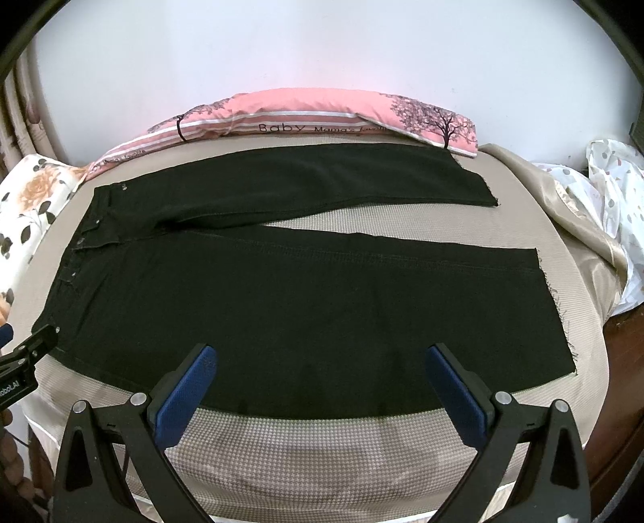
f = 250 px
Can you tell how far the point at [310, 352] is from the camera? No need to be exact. 21 centimeters
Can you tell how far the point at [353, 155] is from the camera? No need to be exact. 39 centimeters
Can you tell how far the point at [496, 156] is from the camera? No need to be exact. 45 centimeters
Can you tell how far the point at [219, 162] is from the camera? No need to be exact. 39 centimeters
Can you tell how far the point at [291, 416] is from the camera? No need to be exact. 17 centimeters
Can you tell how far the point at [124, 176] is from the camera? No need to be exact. 41 centimeters
